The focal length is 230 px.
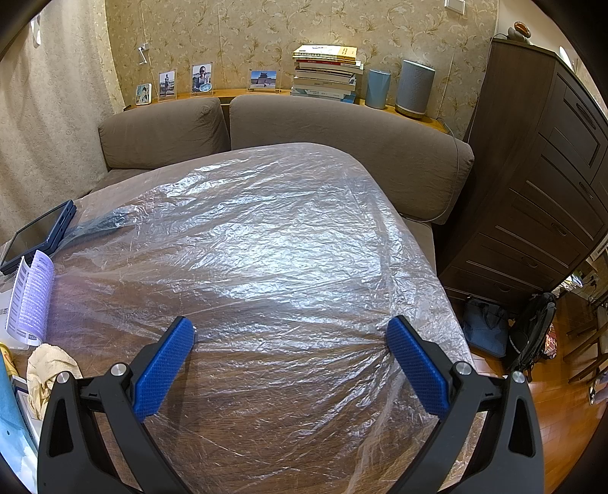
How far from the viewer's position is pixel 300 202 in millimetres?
166

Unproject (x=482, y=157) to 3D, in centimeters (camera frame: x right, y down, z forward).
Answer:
(69.9, -36.3, 60.6)

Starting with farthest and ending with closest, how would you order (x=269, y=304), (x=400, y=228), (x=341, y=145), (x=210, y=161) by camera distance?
1. (x=341, y=145)
2. (x=210, y=161)
3. (x=400, y=228)
4. (x=269, y=304)

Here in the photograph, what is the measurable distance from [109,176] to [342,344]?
1.56 meters

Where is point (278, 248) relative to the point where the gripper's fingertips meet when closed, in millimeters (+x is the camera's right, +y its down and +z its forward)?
(-11, -40, 10)

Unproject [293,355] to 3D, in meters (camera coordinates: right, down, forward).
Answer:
(-0.001, 0.047, 0.102)

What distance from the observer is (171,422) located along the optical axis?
0.258ft

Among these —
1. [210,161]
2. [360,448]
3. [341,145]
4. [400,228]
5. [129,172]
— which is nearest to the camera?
[360,448]

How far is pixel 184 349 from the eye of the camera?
0.302 feet

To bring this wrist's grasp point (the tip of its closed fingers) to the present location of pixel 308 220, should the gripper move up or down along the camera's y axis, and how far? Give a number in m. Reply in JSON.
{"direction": "up", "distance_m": 0.059}

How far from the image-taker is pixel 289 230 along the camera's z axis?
14.9 centimetres

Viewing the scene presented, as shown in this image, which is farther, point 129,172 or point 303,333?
point 129,172

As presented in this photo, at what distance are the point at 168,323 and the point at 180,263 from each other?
1.55 inches

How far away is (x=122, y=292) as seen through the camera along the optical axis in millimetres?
117

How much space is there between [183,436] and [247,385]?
0.144 ft

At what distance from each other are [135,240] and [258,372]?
0.422 feet

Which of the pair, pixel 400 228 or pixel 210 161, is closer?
pixel 400 228

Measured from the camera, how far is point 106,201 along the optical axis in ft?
0.56

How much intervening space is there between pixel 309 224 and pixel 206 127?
917 mm

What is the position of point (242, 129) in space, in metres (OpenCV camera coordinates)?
(-0.204, -0.481, 0.790)

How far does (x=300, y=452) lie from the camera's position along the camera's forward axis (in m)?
0.07

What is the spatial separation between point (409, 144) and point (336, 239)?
716 mm

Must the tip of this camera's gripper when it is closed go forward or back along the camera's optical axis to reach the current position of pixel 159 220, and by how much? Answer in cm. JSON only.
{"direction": "forward", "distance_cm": 2.6}

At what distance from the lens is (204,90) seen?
0.86 m

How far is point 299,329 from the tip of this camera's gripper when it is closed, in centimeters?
2.0

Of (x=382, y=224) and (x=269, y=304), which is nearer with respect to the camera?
(x=269, y=304)

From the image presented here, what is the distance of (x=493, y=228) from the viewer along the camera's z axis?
610 millimetres
